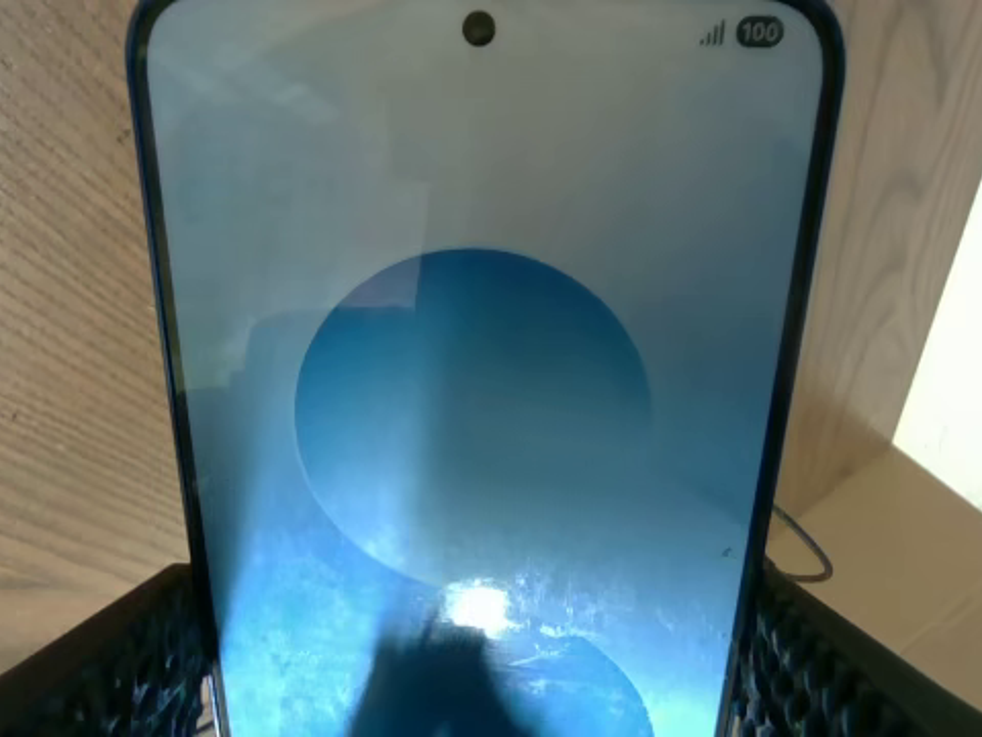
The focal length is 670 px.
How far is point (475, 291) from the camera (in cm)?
7.6
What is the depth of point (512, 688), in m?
0.092
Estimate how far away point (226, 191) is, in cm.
7.3
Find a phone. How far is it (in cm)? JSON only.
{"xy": [485, 191], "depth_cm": 7.2}
